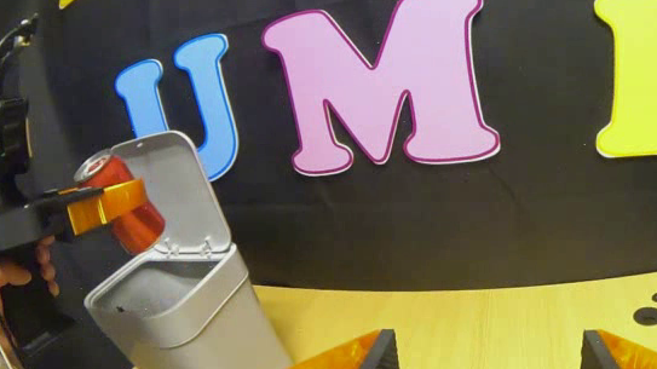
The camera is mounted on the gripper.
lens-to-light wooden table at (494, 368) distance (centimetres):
46.8
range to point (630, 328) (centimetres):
42.3
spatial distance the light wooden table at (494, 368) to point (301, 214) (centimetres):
45.2
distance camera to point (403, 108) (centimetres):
56.4
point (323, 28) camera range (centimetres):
56.3
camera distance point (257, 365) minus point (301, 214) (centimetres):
-26.5
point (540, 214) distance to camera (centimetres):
55.1
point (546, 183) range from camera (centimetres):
52.4
